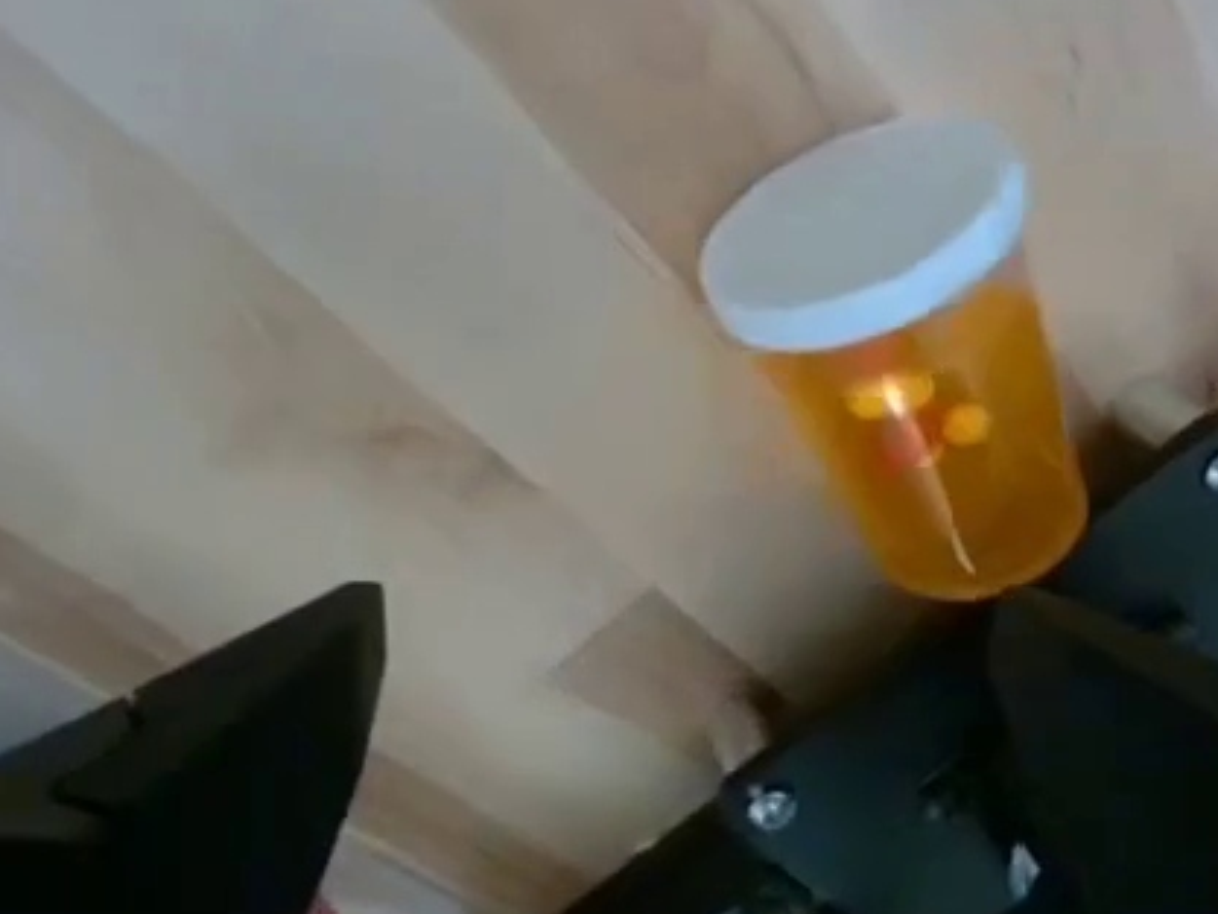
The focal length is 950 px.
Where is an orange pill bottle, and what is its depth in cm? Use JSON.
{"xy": [909, 369], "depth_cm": 12.7}
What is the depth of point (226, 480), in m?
0.163
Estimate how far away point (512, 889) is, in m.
0.229
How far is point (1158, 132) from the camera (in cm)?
16.1
